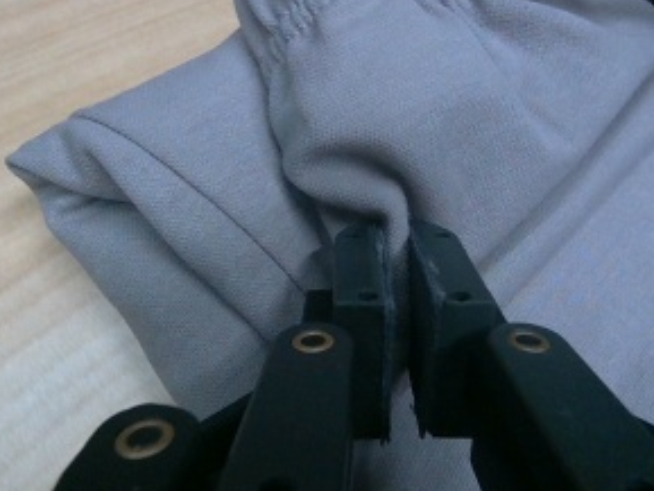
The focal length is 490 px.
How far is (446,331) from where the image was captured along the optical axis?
73 millimetres

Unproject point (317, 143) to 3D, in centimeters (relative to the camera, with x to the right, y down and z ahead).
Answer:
(-0.2, -1.9, 9.2)

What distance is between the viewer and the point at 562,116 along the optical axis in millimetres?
113

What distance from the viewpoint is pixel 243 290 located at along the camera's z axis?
0.091 m

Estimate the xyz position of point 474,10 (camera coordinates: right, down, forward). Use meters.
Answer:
(0.036, -0.058, 0.119)

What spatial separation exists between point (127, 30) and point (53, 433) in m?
0.115

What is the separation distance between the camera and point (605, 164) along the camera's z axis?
0.117m

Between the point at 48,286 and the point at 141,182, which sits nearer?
the point at 141,182

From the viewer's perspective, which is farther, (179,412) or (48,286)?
(48,286)

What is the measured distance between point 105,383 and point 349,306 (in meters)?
0.063

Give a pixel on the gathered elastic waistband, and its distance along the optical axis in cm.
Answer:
(410, 5), 10.9 cm

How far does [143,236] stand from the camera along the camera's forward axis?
98 mm

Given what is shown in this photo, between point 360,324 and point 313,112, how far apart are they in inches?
1.68

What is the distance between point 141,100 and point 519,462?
94 millimetres

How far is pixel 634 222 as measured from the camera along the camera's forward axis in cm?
11.0

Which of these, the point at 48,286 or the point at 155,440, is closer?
the point at 155,440

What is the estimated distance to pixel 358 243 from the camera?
0.090m

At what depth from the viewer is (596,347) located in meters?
0.094
